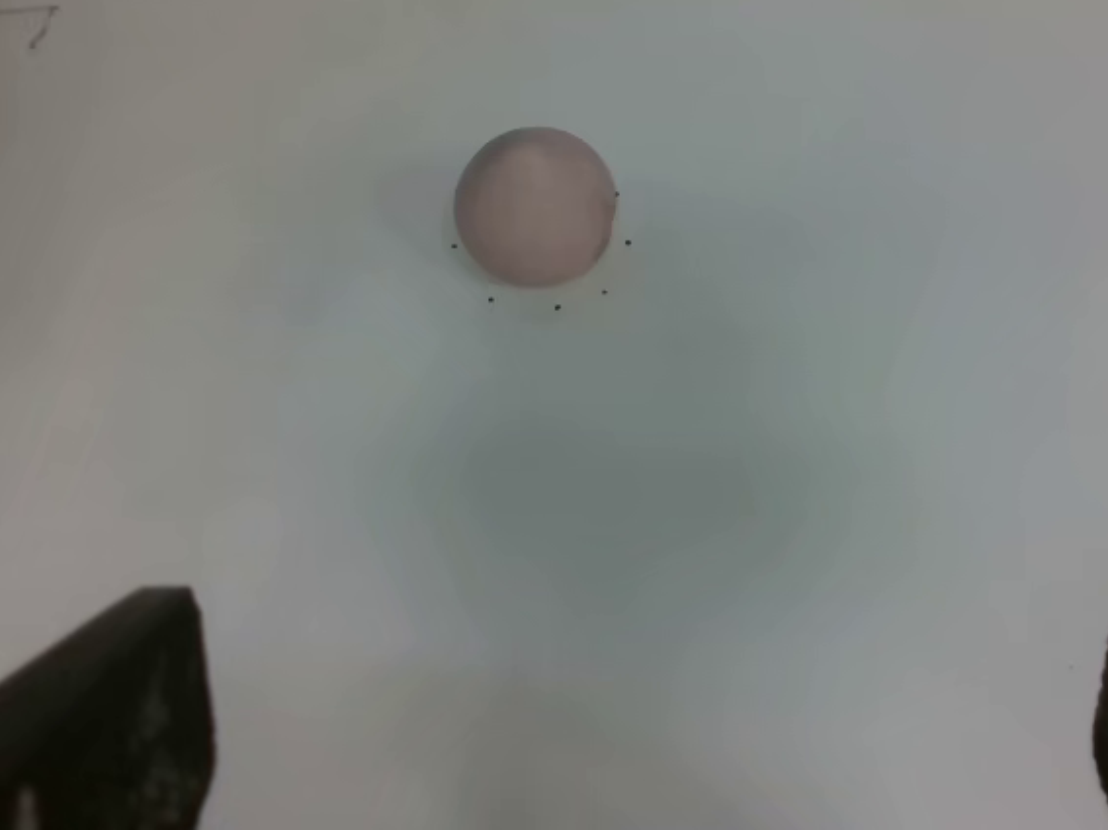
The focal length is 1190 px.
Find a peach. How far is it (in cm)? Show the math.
Location: (538, 204)
Edge pixels: (454, 207), (616, 207)
Size in the image = 616 - 454 = 162 px
Actual size ≈ 6.8 cm
Distance from the camera = focal length * actual size / size in the image = 1190 * 6.8 / 162 = 50.0 cm
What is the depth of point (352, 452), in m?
0.452
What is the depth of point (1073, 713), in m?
0.378
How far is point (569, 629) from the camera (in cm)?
40.1
